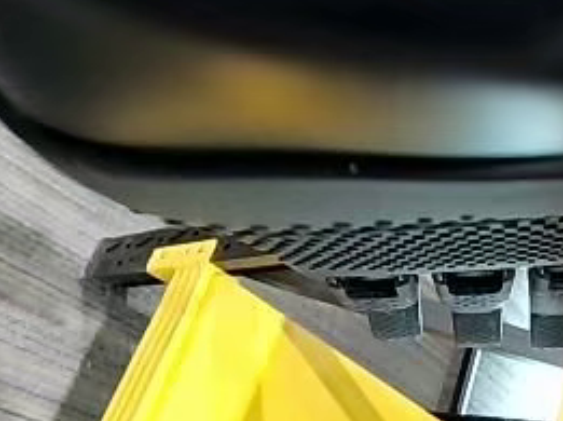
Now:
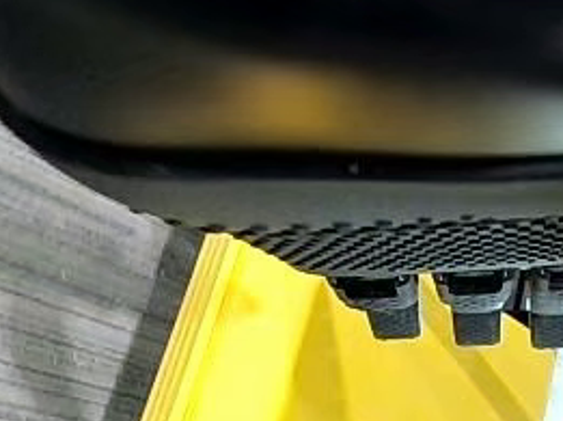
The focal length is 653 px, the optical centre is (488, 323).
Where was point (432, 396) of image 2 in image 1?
out of view
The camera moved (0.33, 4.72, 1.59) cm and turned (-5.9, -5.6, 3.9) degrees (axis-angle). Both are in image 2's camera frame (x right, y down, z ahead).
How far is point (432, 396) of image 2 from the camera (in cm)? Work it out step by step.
In image 1: out of view, so can't triangulate
Depth by eye: about 70.1 cm
